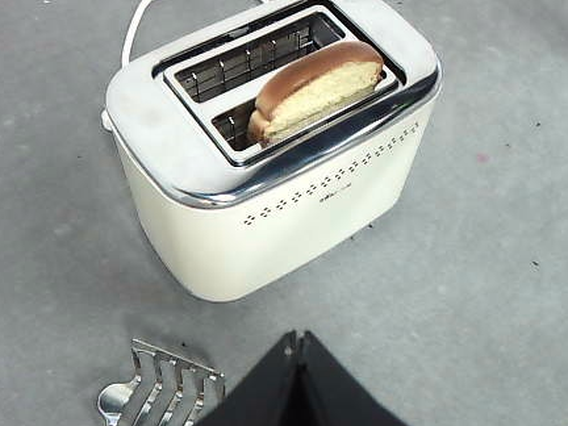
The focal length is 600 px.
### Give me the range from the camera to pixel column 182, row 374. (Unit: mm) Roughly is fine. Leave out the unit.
512

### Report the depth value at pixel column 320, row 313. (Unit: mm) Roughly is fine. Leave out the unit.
545

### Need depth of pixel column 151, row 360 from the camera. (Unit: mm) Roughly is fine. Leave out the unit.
517

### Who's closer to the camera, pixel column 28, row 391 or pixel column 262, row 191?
pixel column 262, row 191

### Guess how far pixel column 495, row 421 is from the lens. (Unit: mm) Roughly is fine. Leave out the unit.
498

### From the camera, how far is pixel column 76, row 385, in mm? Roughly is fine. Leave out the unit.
500

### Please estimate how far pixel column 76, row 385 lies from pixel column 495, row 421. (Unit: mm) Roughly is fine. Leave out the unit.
352

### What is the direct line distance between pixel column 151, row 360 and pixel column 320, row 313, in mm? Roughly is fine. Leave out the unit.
154

